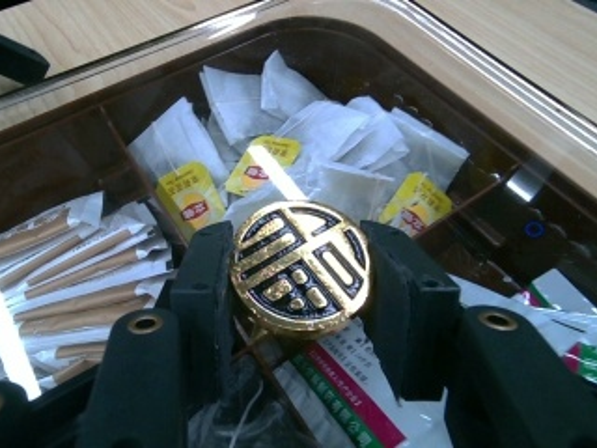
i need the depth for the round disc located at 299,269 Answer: Estimated at 3.6in.
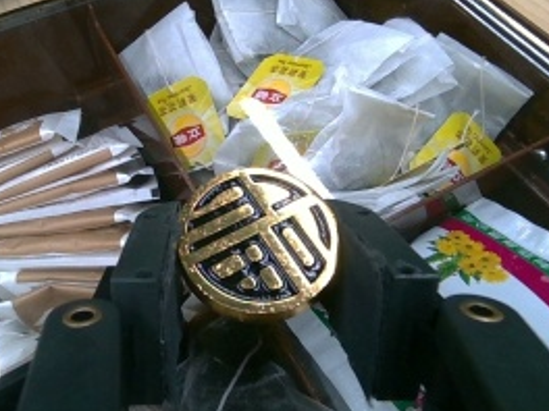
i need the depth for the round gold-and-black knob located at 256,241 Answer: Estimated at 3.6in.
